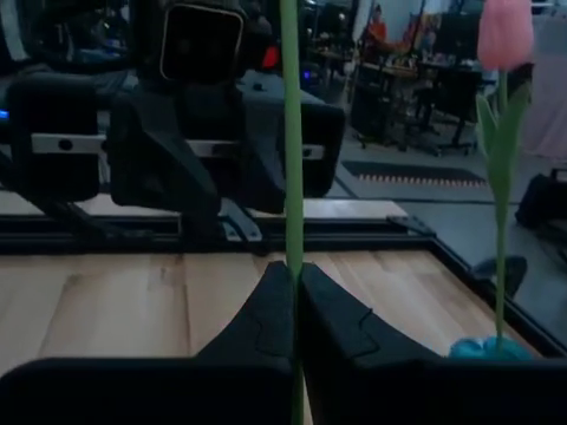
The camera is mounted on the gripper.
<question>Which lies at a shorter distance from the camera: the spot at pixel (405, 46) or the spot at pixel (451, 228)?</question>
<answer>The spot at pixel (451, 228)</answer>
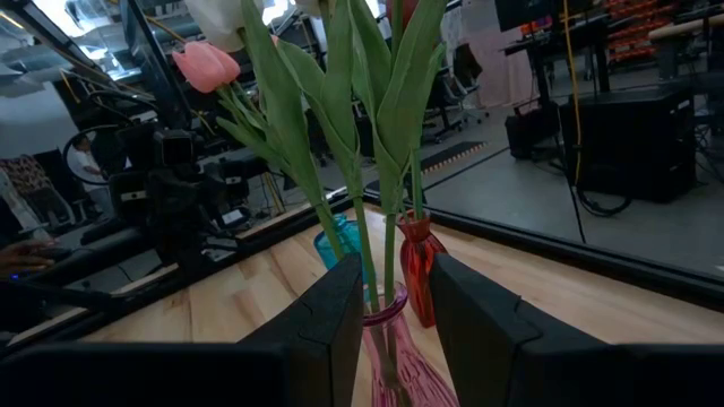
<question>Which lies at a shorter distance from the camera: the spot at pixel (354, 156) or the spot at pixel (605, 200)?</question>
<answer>The spot at pixel (354, 156)</answer>
